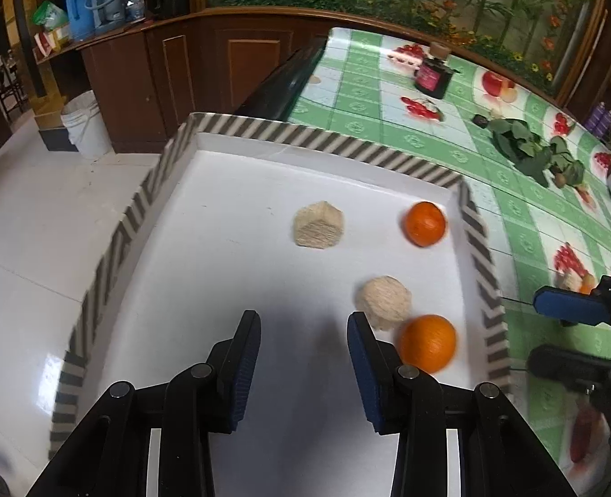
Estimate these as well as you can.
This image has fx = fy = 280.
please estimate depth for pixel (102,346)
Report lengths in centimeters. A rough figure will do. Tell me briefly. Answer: The distance between the lens and pixel (102,346) is 11 cm.
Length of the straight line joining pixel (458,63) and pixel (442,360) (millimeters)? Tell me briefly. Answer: The distance separating pixel (458,63) and pixel (442,360) is roughly 541 mm.
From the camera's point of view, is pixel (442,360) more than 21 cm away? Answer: Nope.
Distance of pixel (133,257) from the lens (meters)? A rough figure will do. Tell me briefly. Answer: Relative to the camera, pixel (133,257) sits at a depth of 0.14 m.
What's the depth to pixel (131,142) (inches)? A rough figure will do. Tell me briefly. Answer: The z-distance from the camera to pixel (131,142) is 48 in.
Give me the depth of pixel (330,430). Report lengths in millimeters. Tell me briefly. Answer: The camera sees pixel (330,430) at a depth of 119 mm.
